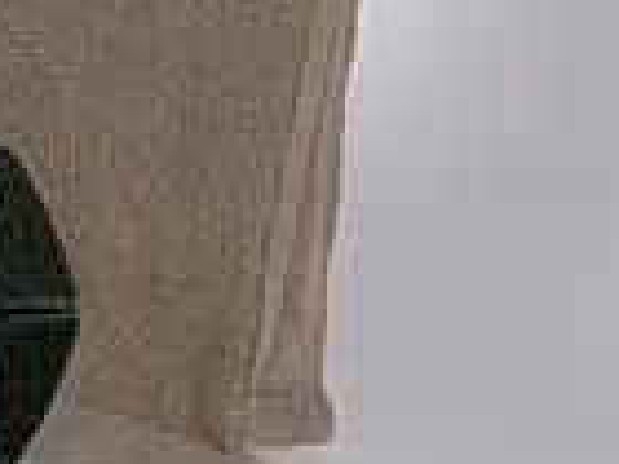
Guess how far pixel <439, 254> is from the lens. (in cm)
34.4 cm
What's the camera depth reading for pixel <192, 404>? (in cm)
25.8 cm
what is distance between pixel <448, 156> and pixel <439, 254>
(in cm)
3.7 cm
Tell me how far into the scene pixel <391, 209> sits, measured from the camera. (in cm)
33.0 cm
